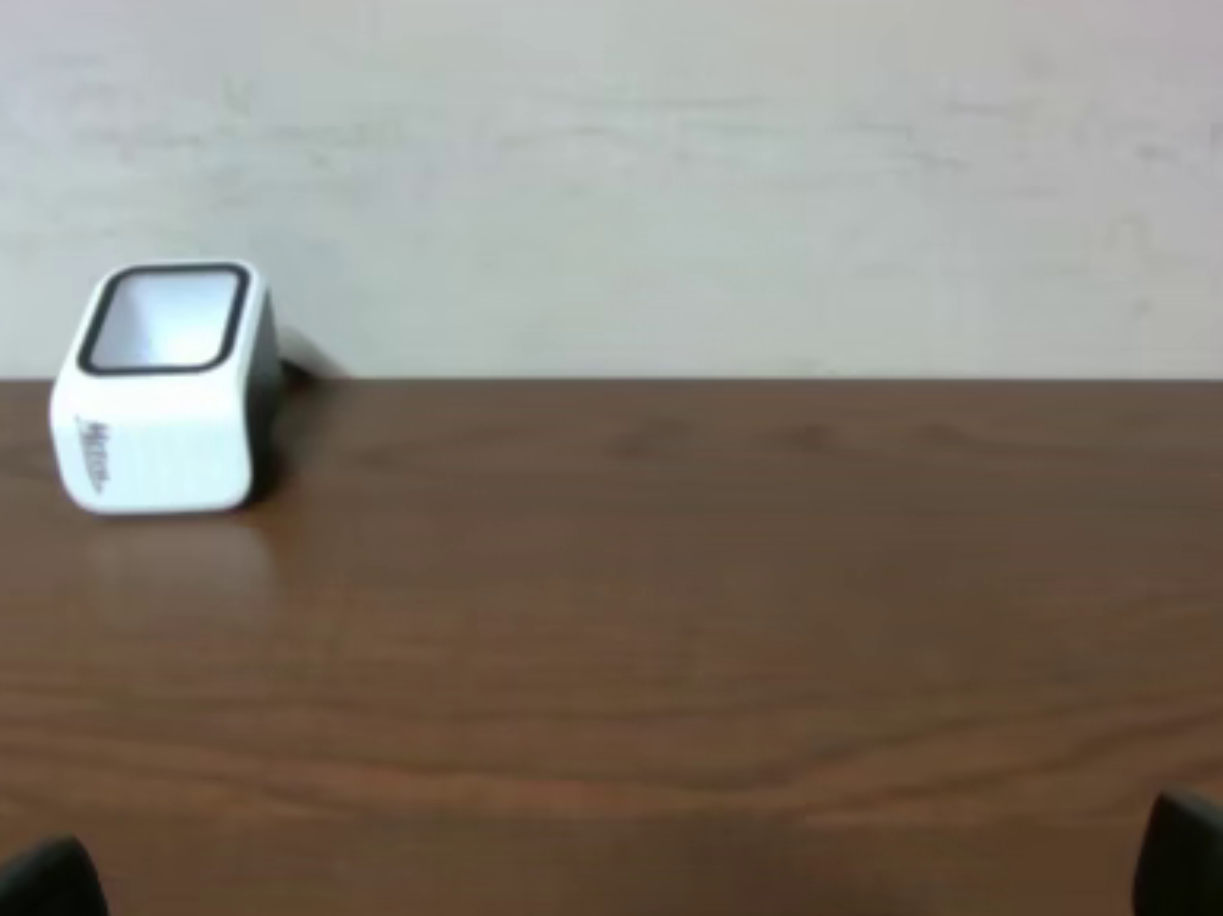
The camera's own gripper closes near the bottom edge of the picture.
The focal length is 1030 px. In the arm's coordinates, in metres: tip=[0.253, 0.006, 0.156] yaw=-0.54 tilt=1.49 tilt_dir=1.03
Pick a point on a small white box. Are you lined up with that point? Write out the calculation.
Small white box: pixel (172, 367)
Spot straight below the gripper: below the picture
Gap right in the picture ≈ -0.191 m
Gap up in the picture ≈ 0.372 m
Picture right, in the arm's axes = (cos(yaw), sin(yaw)) = (cos(-0.54), sin(-0.54)) = (0.858, -0.514)
Picture up, in the arm's axes = (-sin(yaw), cos(yaw)) = (0.514, 0.858)
Move = gap right × picture right + gap up × picture up = -0.191 × (0.858, -0.514) + 0.372 × (0.514, 0.858) = (0.027, 0.417) m
Goal = tip + move = (0.253, 0.006) + (0.027, 0.417) = (0.280, 0.423) m
Length of the move = √(0.027² + 0.417²) = 0.418 m
Lined up (within 0.02 m)? 0.418 ≥ 0.02, so no
